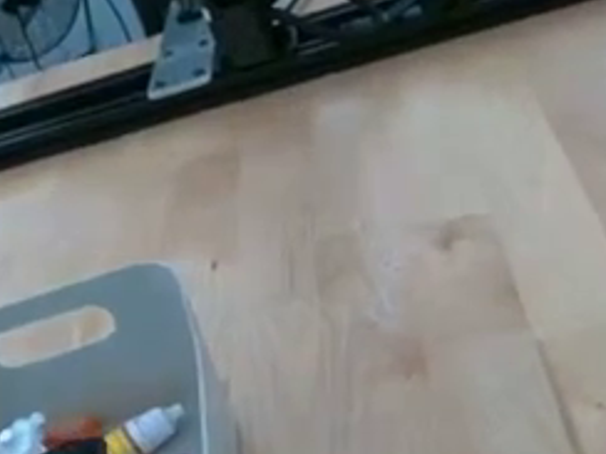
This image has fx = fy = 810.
<question>How far does pixel [537, 150] lie from the point of view of this shot? Use centimetres. No need to be exact. Answer in a sentence.</question>
<answer>From the viewpoint of this photo, pixel [537, 150] is 45cm away.</answer>
<question>So how far away from us is pixel [460, 415] in this picture? Use centimetres. No need to be exact. Answer in a sentence.</question>
<answer>From where the picture was taken, pixel [460, 415] is about 32cm away.</answer>
<question>Pick the nearer of pixel [488, 3] and pixel [127, 383]. Answer in a sentence.</question>
<answer>Pixel [488, 3] and pixel [127, 383] differ in depth, and the closer of them is pixel [127, 383].</answer>
<question>I'm wondering how far pixel [488, 3] is from pixel [460, 415]. Use centimetres. No need to be exact. Answer in a sentence.</question>
<answer>The distance separating pixel [460, 415] and pixel [488, 3] is roughly 35cm.</answer>
<question>I'd like the distance from the camera to pixel [145, 145]. Use centimetres. No need to be exact. Answer in a sentence.</question>
<answer>Relative to the camera, pixel [145, 145] sits at a depth of 60cm.</answer>
